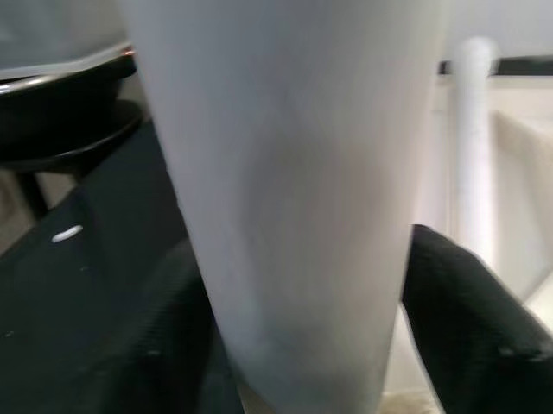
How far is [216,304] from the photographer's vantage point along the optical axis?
0.215 ft

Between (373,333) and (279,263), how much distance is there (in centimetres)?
2.6

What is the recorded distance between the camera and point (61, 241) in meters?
0.31

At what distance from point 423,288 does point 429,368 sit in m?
0.02

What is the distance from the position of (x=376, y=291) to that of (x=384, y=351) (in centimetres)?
1.9

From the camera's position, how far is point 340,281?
57 mm

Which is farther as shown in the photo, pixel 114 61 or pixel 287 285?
pixel 114 61

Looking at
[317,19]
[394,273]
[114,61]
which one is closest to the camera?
[317,19]

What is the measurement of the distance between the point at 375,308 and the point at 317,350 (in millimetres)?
13

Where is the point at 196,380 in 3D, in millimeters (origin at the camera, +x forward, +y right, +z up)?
(68, -16, -34)

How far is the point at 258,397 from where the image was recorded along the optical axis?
0.239ft

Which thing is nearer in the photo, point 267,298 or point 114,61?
point 267,298

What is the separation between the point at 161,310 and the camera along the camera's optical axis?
0.06 metres

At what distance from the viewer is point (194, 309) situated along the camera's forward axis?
0.212 feet

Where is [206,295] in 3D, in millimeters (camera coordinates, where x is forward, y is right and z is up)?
(67, -14, -18)

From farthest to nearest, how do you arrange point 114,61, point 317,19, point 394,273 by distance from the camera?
point 114,61
point 394,273
point 317,19

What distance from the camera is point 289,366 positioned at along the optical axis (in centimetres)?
6.5

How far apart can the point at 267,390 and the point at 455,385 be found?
0.04 m

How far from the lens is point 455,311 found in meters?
0.07

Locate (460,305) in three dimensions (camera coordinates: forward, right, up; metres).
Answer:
(0.064, 0.034, -0.019)

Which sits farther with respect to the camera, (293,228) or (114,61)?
(114,61)

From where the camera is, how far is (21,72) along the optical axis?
50.2 centimetres

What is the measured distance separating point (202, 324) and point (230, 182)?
0.100 ft
